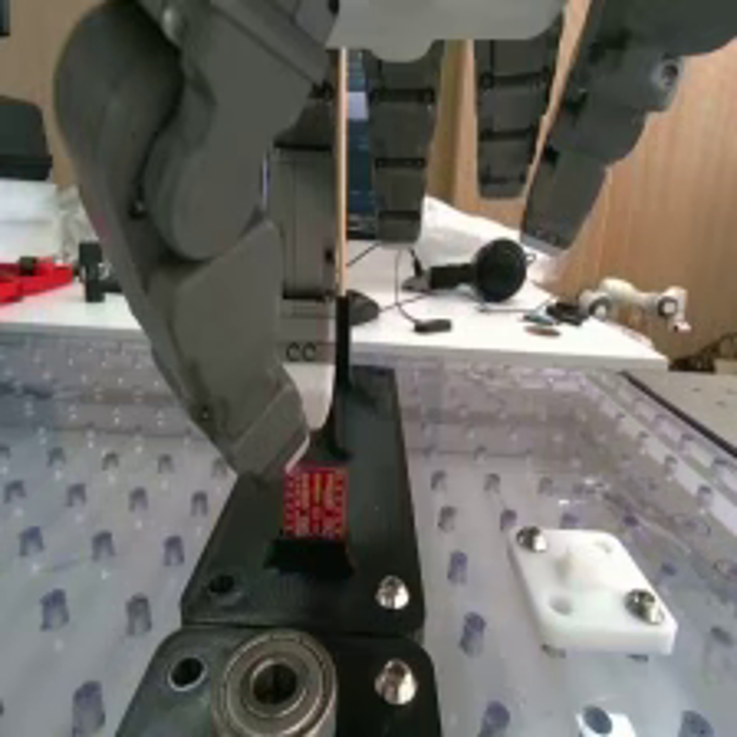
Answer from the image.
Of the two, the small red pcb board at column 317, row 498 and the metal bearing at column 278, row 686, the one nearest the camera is the metal bearing.
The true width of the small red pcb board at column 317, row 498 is 0.020m.
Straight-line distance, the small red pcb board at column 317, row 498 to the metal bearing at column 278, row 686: 0.054m.
